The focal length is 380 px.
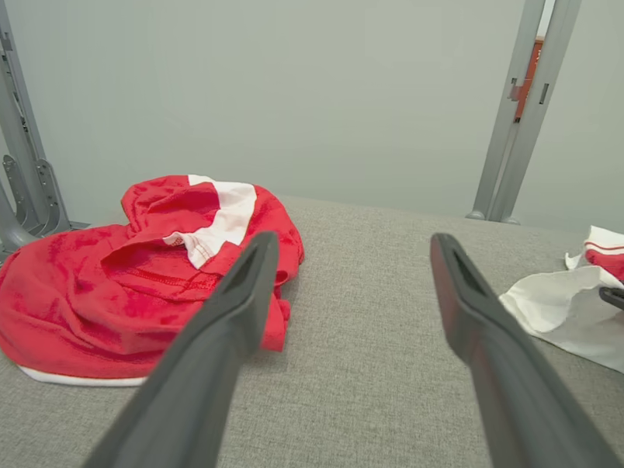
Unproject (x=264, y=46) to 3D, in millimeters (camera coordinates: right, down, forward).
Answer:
(-85, -339, 685)

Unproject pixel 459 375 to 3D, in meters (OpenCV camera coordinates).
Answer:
(0.100, 0.096, 0.250)

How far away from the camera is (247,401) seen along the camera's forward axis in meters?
0.239

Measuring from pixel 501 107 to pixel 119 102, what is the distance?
29.55 inches

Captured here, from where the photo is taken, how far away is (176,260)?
1.021 feet

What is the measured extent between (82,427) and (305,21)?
0.652 meters

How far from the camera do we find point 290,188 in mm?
815

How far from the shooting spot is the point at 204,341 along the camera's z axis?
0.073 meters

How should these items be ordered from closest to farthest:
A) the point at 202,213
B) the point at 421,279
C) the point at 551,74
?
the point at 421,279
the point at 202,213
the point at 551,74

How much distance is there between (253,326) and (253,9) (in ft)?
2.335

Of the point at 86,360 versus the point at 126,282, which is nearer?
the point at 86,360

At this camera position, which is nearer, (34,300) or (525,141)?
(34,300)

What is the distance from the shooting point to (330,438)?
0.219 m

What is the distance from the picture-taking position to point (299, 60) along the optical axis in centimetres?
68.4

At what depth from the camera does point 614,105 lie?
0.594 meters

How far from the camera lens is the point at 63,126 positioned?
0.856m

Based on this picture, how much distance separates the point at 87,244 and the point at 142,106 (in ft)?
1.704

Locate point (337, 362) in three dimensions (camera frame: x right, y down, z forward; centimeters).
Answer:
(1.8, 8.8, 26.1)

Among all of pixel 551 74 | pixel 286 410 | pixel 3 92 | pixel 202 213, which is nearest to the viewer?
pixel 286 410

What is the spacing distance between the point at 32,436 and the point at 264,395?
0.132 meters

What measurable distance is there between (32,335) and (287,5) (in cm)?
61.5

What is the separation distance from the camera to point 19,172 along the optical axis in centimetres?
87.2

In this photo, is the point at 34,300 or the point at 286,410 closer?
the point at 286,410
